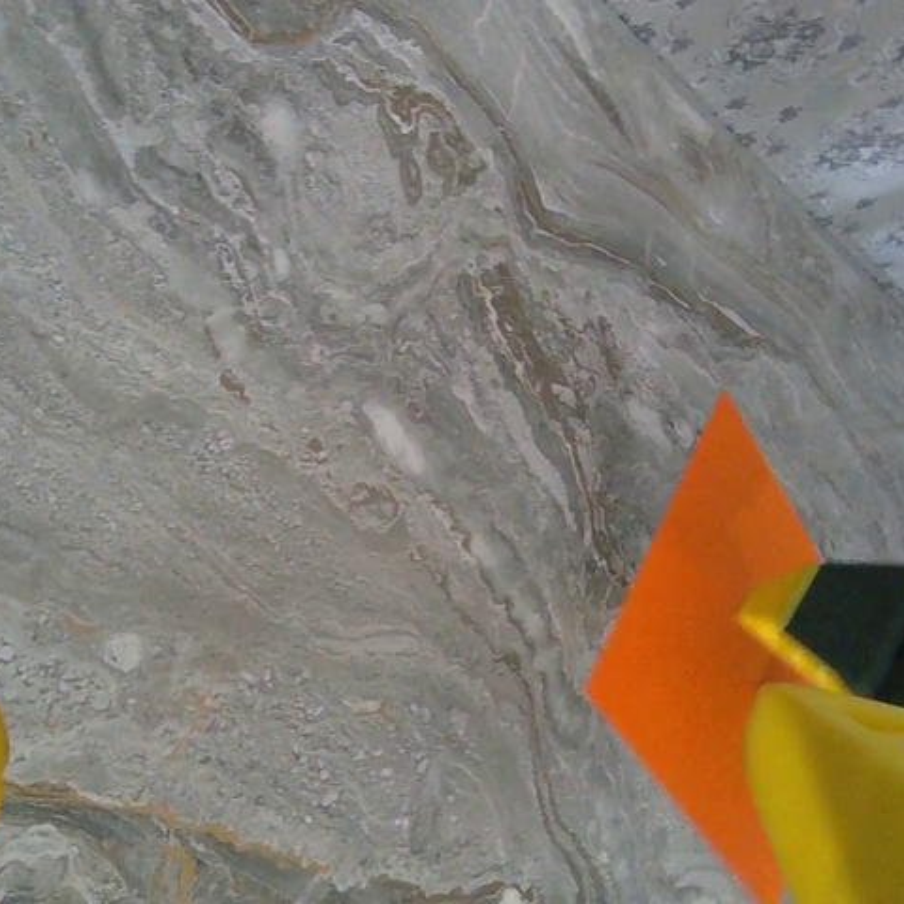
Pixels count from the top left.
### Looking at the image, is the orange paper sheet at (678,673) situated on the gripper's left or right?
Right.

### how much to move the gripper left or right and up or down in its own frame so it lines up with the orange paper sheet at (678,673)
5.7 inches to the right and 6.7 inches down.

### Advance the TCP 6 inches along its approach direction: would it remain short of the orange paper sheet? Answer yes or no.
Yes.

